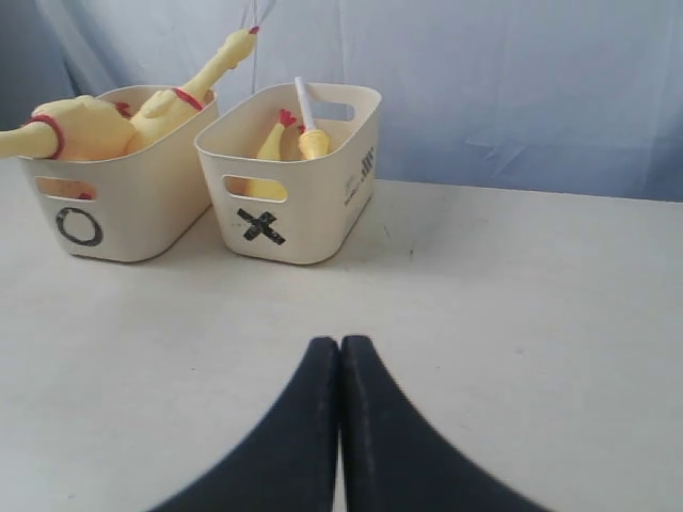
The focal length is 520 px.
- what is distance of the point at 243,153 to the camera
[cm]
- 69.8cm
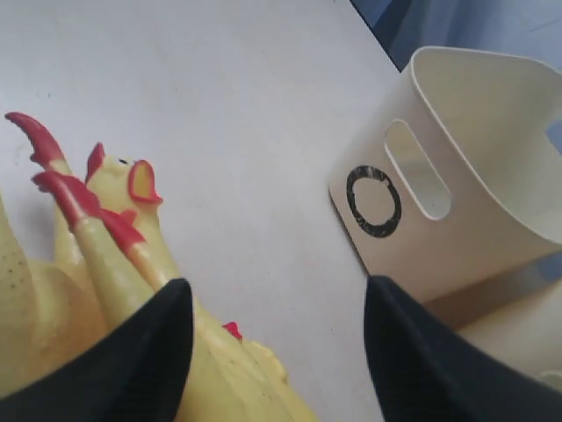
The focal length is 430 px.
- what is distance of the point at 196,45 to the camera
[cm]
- 47.4cm
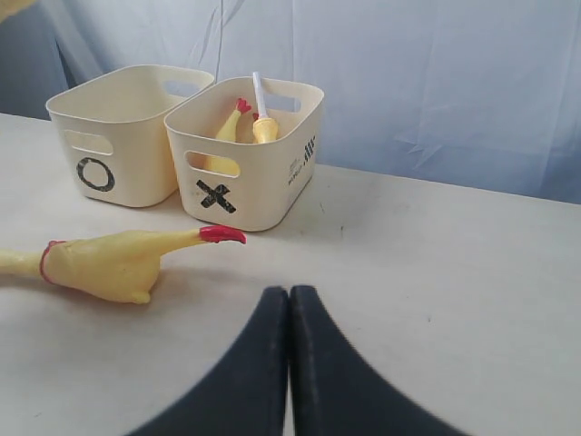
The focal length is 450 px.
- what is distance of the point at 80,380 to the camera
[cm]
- 43.5cm
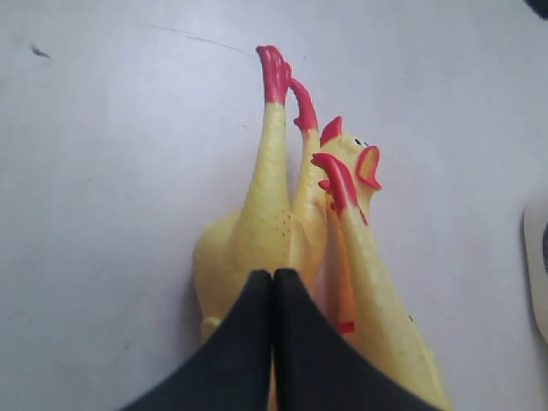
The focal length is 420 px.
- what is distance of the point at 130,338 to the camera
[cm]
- 27.8cm
